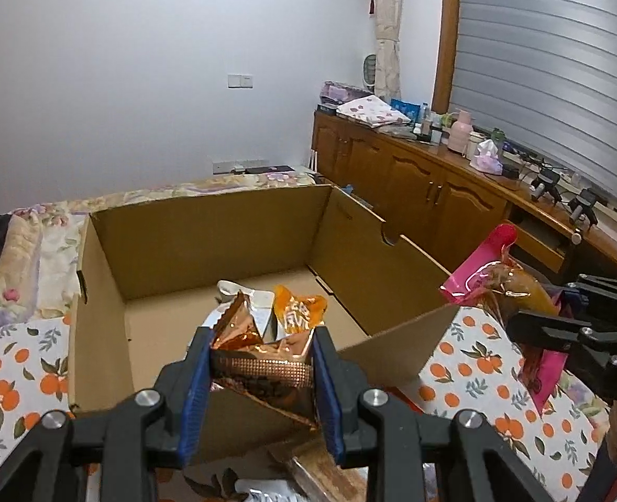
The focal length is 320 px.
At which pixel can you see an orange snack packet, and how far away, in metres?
[298,311], 0.367 metres

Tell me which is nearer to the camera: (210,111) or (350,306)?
(350,306)

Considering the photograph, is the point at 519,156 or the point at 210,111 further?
the point at 210,111

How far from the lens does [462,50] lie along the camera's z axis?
1.548 metres

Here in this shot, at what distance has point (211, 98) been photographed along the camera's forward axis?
1.827 meters

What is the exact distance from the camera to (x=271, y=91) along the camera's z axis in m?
2.010

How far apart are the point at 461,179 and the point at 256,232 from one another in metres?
1.285

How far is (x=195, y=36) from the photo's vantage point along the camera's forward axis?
1545 millimetres

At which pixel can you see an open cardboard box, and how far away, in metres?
(214, 231), 0.369 metres

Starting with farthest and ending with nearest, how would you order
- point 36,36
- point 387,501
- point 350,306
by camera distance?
point 36,36
point 350,306
point 387,501

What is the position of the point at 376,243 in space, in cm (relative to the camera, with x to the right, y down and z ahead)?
(7.8, -0.8, 36.0)

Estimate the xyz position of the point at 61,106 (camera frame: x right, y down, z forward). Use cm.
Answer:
(-139.9, -85.8, 131.5)

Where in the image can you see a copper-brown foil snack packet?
(261, 367)

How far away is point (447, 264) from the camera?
5.063 feet

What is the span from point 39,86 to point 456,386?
2.178 meters

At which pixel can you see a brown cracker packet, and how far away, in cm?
(330, 477), 19.7 cm

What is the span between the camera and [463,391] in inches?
12.33

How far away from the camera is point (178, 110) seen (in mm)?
1754

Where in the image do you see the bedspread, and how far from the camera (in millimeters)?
[10, 393], 196 millimeters

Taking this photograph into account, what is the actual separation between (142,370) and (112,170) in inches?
74.26

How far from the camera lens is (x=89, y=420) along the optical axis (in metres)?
0.059

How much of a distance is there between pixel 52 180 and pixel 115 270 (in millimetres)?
1847
